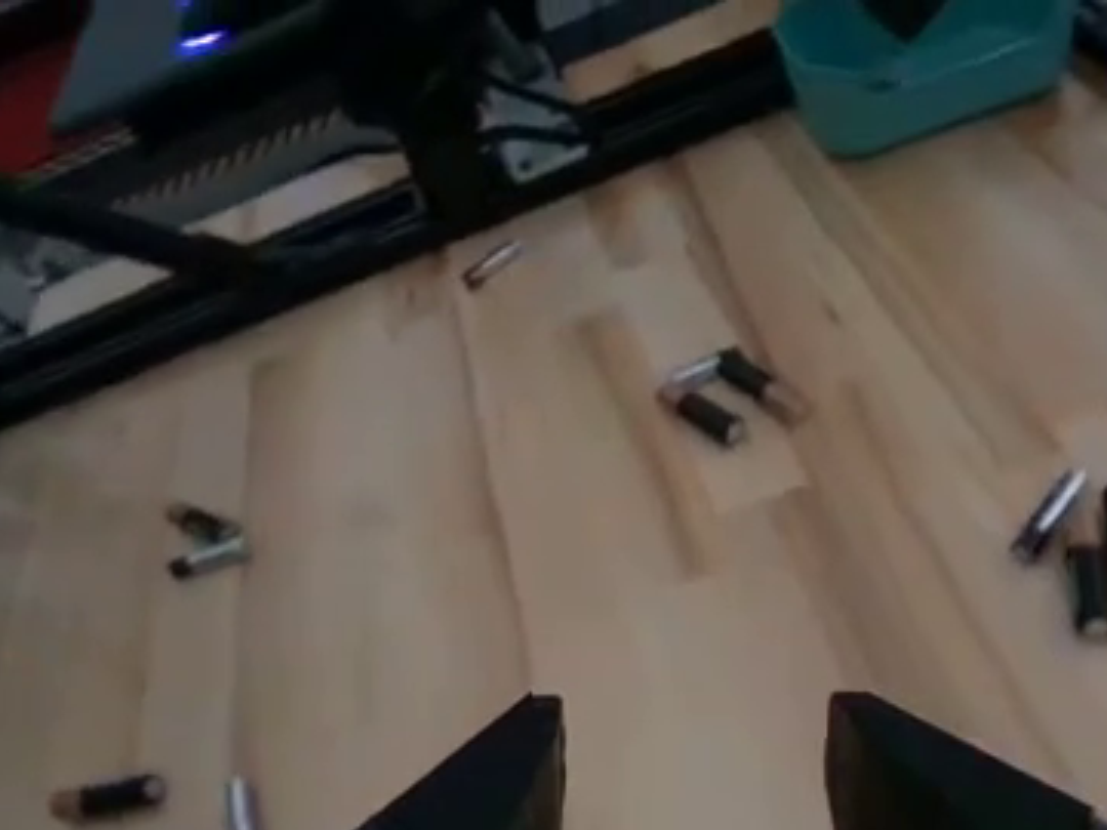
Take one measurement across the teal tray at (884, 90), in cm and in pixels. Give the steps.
Actual size ~ 14.7 cm
Opposite edges: (791, 78), (1059, 78)
Size in pixels = 1059 - 791 = 268 px
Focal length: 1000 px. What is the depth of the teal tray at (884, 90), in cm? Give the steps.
Distance = focal length * actual size / size in pixels = 1000 * 14.7 / 268 = 54.9 cm
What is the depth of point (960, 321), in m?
0.457
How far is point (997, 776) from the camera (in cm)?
8.4
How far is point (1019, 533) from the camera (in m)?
0.377
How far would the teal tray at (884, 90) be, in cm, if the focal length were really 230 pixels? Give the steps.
Distance = focal length * actual size / size in pixels = 230 * 14.7 / 268 = 12.6 cm
